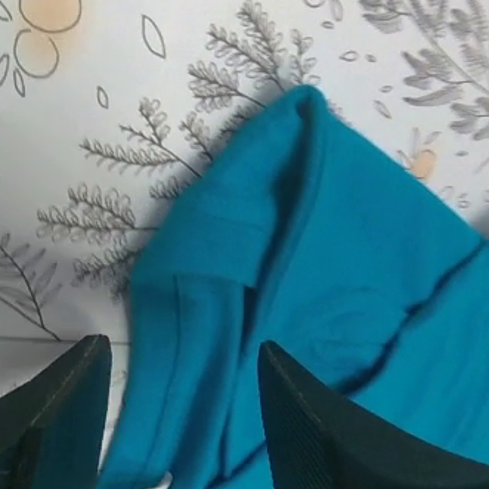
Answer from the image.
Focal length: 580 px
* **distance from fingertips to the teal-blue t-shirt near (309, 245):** 0.054 meters
